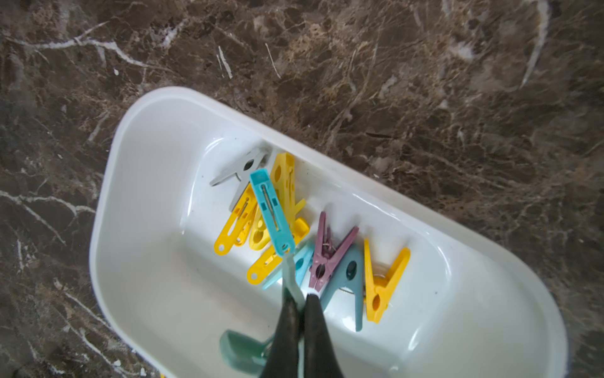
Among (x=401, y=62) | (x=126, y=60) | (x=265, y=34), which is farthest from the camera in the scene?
(x=126, y=60)

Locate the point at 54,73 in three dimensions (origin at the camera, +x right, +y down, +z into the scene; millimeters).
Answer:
(-260, -112, 222)

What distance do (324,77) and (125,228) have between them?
0.178 meters

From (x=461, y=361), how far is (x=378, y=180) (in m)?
0.110

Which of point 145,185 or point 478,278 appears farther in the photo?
point 145,185

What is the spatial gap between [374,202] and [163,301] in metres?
0.181

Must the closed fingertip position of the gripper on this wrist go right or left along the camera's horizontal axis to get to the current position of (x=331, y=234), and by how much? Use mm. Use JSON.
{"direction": "right", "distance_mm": 23}

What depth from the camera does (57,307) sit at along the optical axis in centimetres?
26.8

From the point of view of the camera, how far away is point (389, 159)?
0.492ft

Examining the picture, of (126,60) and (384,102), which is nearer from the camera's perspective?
(384,102)

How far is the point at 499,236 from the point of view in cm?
13.9

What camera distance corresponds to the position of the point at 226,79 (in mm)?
174

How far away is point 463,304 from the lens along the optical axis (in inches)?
5.27

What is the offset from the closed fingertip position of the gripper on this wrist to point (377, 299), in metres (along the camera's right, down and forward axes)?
(0.054, 0.024, 0.056)

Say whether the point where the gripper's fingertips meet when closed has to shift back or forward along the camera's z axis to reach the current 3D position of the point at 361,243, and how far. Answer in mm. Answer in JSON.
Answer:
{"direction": "forward", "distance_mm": 61}

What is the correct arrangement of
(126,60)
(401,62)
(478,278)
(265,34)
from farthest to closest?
(126,60), (265,34), (401,62), (478,278)

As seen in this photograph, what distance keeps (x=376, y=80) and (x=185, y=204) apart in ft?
0.604

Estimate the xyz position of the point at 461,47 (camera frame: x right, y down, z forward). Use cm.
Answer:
(10.1, -8.2, 13.3)

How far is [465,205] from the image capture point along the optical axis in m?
0.142

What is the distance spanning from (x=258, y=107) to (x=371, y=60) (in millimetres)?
89

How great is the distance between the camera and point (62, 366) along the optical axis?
0.280 meters

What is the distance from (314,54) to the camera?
15.5 cm

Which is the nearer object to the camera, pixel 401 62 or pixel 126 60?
pixel 401 62

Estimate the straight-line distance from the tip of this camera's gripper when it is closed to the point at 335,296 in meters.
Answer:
0.085

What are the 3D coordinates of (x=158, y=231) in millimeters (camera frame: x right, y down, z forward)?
(-123, 35, 182)

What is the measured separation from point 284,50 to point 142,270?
19.8 cm

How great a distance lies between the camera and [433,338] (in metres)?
0.149
